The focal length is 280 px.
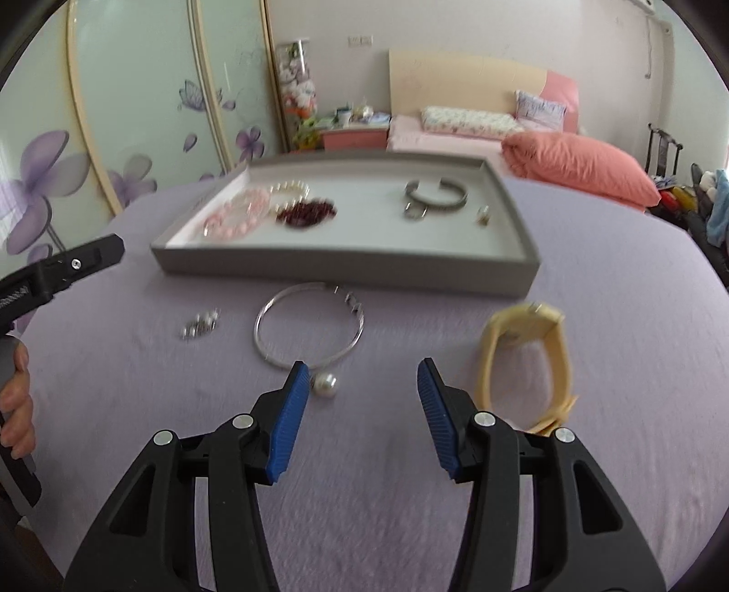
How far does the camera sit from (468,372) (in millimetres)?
147

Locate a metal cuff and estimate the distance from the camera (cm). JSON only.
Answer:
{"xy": [438, 196], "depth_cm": 28.1}

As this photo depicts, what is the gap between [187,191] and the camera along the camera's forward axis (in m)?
0.39

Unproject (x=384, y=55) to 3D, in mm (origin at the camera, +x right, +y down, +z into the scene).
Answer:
(148, -1719, 1460)

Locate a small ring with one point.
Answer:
(483, 215)

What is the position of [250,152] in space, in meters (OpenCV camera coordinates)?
(-0.754, -0.949, 1.583)

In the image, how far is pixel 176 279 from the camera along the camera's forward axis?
22.3cm

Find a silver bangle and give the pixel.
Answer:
(310, 326)

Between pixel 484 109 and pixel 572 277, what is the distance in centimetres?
203.6

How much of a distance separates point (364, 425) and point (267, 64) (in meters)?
2.36

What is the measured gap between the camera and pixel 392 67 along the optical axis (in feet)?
4.85

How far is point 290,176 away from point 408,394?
0.32 metres

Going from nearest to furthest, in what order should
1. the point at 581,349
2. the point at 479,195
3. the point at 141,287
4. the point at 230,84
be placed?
the point at 581,349, the point at 141,287, the point at 479,195, the point at 230,84

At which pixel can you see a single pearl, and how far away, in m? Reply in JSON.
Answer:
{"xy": [326, 385], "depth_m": 0.141}

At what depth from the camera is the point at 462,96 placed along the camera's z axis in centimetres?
153.9

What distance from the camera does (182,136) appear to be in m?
0.99

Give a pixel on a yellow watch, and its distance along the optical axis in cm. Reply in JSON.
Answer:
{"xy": [524, 355], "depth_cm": 14.9}

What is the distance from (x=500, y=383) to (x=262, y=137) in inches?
83.01

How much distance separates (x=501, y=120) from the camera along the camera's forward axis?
4.608 feet

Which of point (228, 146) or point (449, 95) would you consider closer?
point (228, 146)

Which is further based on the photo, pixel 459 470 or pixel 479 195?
pixel 479 195

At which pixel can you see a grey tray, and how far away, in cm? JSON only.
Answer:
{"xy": [346, 269], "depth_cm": 18.4}

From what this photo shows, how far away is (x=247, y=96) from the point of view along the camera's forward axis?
1386 mm
